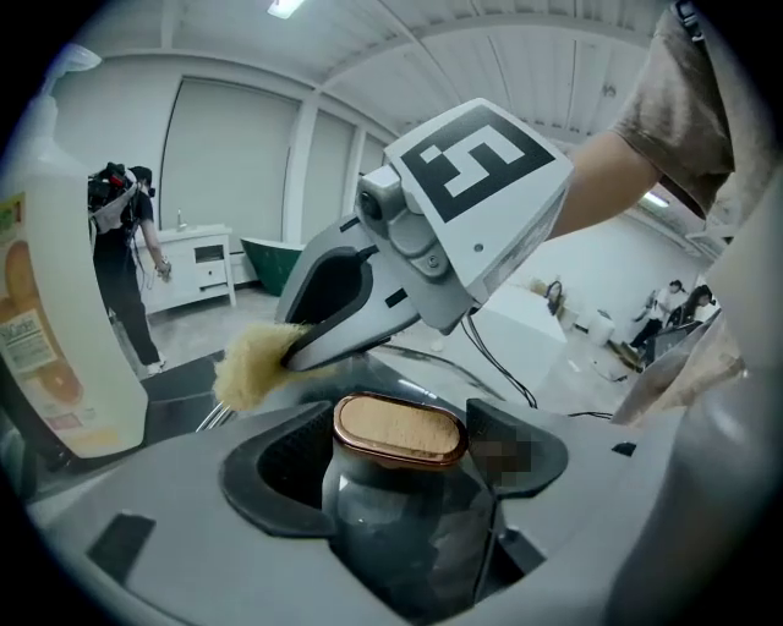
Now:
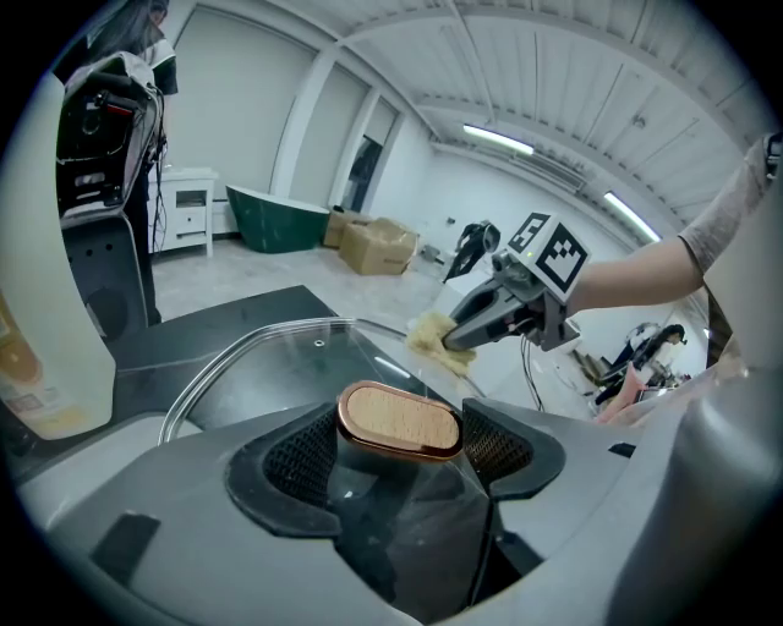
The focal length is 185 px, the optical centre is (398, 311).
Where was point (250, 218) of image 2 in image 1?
[267, 266]
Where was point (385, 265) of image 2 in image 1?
hidden
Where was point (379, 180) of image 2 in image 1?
hidden
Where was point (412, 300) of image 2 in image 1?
hidden
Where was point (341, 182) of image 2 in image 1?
hidden
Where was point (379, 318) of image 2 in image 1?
[403, 344]
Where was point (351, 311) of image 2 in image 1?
hidden
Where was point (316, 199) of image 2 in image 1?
hidden
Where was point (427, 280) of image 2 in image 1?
hidden
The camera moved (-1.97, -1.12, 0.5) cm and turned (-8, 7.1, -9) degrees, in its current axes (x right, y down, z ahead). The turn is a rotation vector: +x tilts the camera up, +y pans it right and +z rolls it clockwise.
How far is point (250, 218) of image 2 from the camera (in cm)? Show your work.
In image 1: (267, 266)
Lens distortion: too large to triangulate
Depth ≈ 144.1 cm
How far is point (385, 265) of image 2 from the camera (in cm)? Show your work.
In image 1: hidden, so can't triangulate
Depth ≈ 242.2 cm
